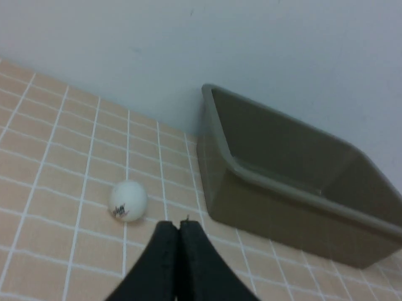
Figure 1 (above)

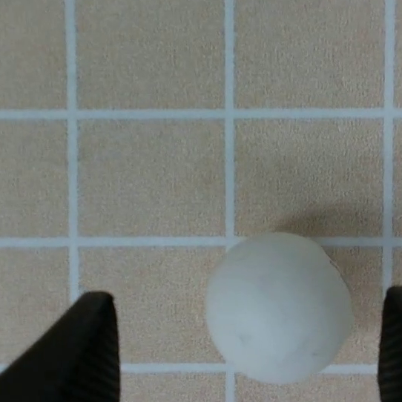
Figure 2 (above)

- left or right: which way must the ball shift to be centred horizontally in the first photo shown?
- right
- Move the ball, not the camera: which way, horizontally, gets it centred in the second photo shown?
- left
